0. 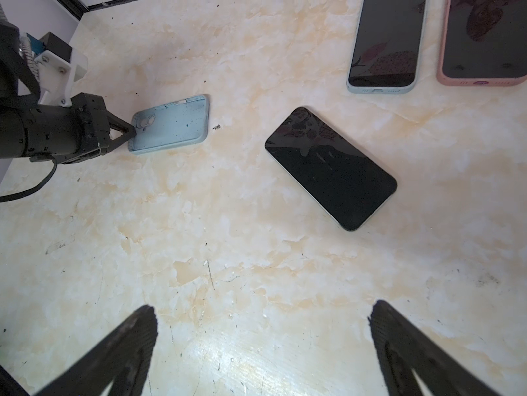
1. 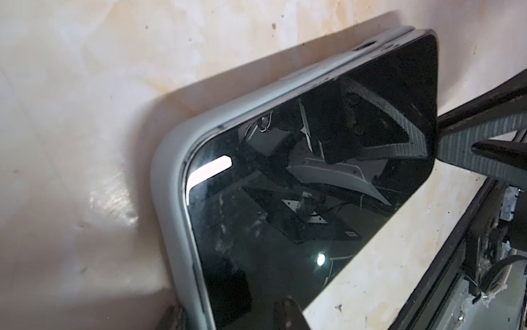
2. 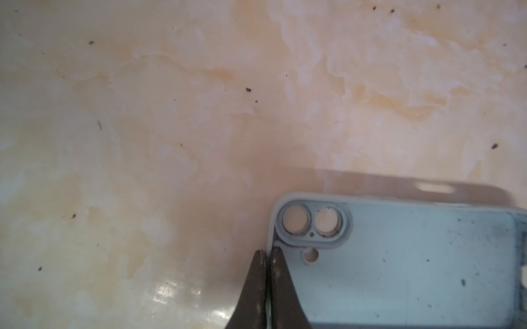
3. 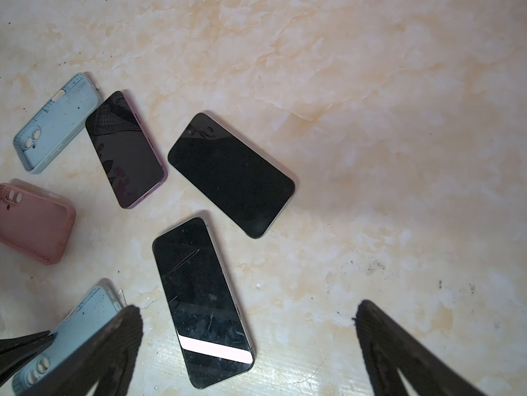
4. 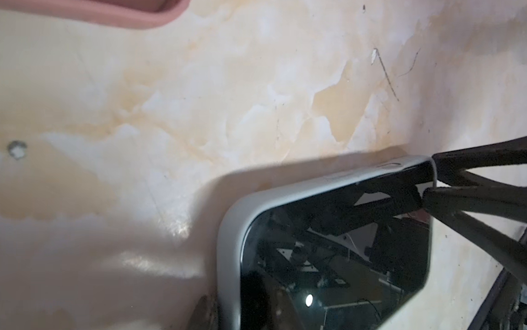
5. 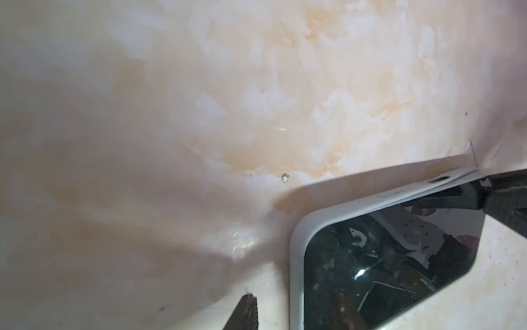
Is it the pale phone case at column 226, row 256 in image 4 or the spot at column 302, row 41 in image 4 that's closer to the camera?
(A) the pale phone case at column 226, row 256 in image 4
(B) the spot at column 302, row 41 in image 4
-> (A)
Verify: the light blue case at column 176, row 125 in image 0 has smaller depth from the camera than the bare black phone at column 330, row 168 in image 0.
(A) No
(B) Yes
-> (A)
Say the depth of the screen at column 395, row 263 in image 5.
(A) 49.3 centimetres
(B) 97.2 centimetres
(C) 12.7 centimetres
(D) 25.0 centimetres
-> (C)
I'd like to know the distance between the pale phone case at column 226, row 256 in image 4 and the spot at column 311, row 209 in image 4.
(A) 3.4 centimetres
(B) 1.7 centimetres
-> (A)
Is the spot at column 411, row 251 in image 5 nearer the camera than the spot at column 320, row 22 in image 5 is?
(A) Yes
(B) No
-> (B)
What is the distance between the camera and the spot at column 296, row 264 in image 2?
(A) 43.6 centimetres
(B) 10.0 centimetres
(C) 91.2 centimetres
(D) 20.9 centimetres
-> (B)
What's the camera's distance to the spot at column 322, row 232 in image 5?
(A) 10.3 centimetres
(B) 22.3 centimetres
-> (A)
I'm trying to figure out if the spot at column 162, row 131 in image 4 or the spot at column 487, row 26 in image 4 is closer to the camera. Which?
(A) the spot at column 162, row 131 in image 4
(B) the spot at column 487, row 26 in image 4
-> (A)
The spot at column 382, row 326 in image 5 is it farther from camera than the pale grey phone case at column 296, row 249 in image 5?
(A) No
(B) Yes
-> (B)
